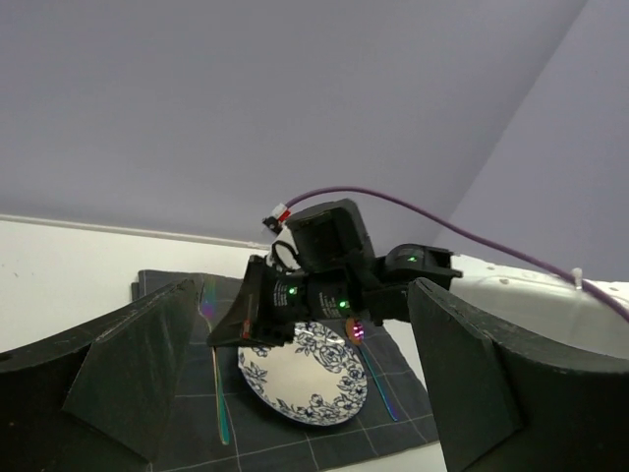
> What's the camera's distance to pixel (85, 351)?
81 mm.
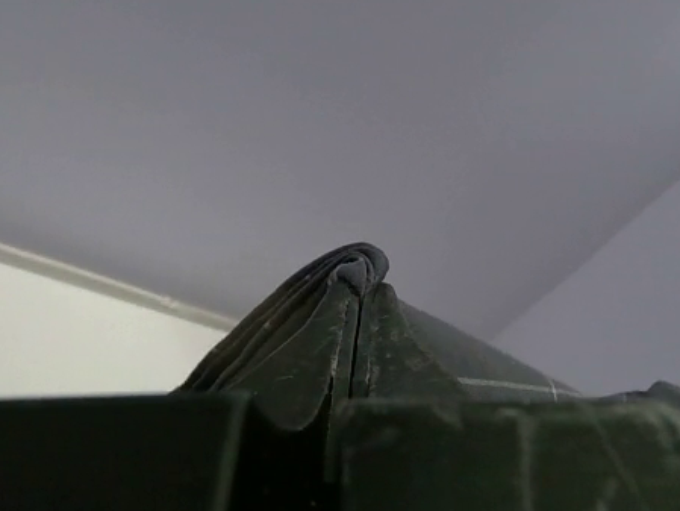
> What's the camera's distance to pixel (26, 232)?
663 mm.
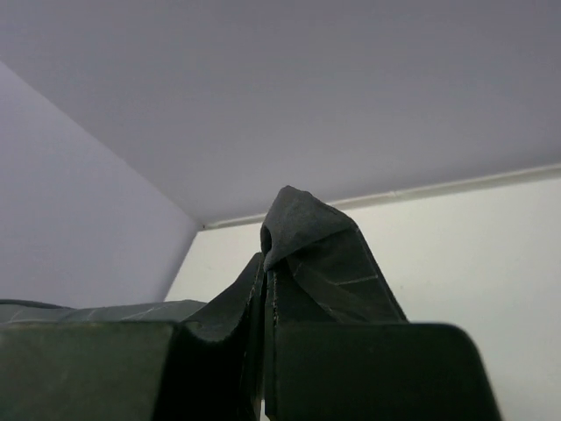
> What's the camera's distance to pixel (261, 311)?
88 mm.
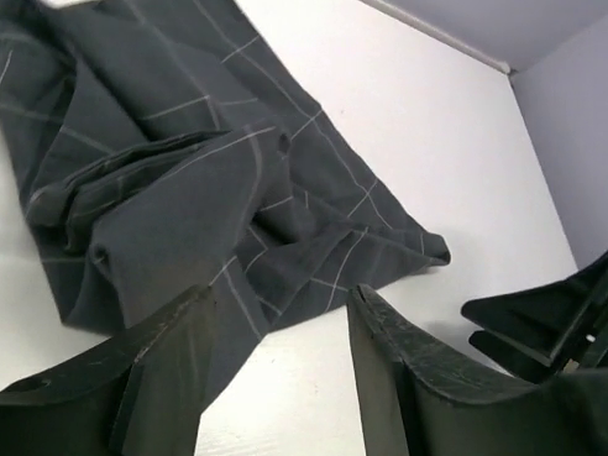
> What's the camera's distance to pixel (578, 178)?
761 mm.
